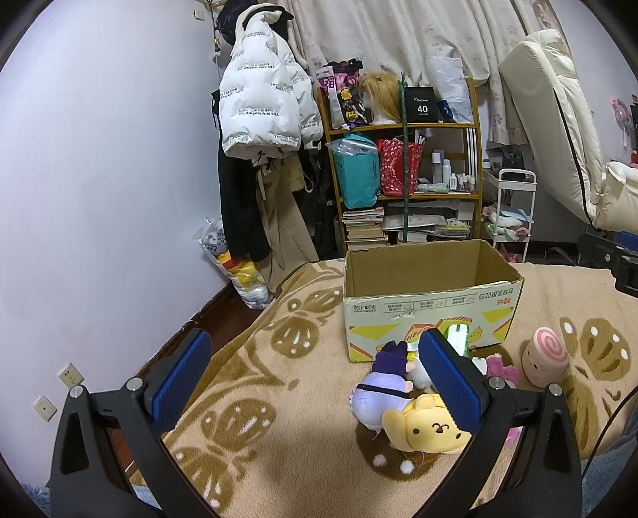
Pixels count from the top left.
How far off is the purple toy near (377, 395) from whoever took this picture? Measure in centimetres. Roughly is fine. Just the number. 23
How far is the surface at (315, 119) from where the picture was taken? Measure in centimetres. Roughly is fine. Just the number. 89
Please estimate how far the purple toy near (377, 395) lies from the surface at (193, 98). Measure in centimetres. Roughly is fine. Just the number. 139
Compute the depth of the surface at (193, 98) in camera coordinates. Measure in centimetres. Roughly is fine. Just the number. 95
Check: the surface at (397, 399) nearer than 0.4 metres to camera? yes
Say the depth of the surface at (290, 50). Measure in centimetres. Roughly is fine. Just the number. 79
